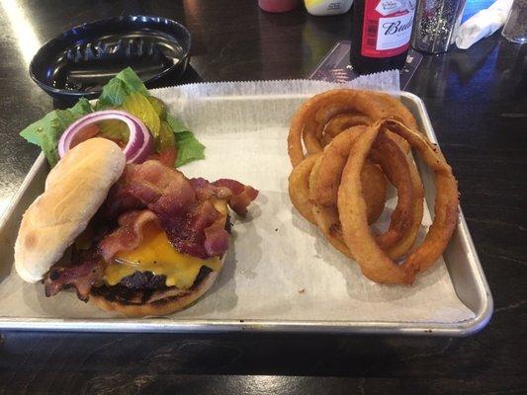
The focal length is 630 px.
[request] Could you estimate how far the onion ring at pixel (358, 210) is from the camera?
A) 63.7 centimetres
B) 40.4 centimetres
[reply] B
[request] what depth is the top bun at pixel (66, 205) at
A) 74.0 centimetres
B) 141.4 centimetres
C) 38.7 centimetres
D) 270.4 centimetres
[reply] C
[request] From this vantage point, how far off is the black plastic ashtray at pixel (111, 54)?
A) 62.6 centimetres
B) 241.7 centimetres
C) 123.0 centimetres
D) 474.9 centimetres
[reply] A
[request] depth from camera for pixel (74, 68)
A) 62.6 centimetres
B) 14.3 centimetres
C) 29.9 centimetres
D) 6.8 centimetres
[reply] A
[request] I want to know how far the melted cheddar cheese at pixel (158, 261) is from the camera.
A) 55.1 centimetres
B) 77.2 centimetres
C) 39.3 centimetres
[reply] C
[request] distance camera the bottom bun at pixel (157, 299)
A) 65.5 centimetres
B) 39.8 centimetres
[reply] B
